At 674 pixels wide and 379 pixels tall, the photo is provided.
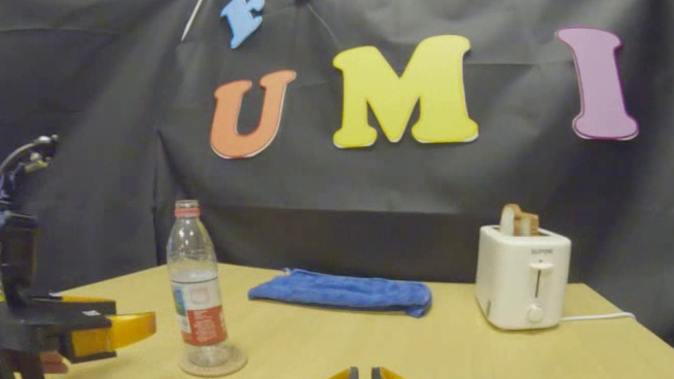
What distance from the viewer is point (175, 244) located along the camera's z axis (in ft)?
1.151

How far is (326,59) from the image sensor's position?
3.152 ft

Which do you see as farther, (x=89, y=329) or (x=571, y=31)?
(x=571, y=31)

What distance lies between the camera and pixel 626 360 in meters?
0.266

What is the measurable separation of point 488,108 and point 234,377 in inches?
29.60

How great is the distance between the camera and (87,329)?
0.685 ft

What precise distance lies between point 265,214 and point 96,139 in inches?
33.89

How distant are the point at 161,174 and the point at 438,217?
1.141 metres

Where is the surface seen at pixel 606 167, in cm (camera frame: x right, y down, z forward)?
(57.2, -8.8, 56.3)

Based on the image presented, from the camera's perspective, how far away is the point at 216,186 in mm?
1115

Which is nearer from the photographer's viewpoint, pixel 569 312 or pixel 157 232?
pixel 569 312

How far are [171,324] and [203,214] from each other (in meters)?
0.705

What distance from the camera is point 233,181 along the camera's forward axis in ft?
3.536

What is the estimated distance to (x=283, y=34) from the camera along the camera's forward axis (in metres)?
1.084

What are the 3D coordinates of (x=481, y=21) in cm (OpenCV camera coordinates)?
(34.8, -51.4, 72.1)

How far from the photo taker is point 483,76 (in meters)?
0.706

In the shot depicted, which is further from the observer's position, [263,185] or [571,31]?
[263,185]

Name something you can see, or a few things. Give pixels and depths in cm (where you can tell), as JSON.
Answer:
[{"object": "coaster", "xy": [235, 365], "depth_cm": 35.3}, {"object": "blue cloth", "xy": [339, 291], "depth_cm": 62.1}, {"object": "water bottle", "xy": [197, 291]}]
